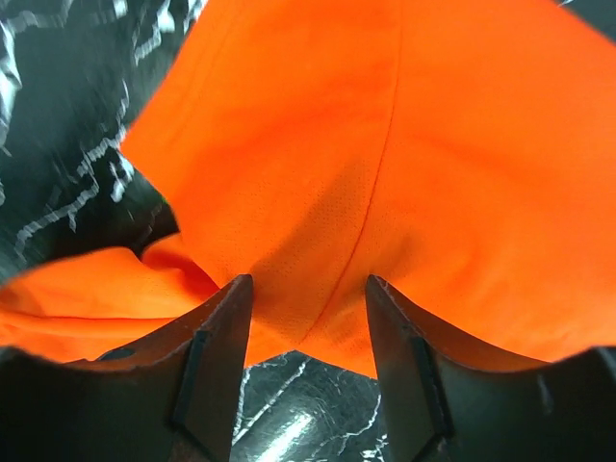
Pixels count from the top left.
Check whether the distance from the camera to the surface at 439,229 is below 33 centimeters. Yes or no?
yes
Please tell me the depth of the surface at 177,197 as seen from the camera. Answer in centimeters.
17.3 centimeters
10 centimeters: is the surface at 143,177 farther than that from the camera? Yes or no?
yes
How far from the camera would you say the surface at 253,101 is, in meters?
0.163 meters
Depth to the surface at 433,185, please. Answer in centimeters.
16.9 centimeters
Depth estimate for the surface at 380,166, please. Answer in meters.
0.164 meters
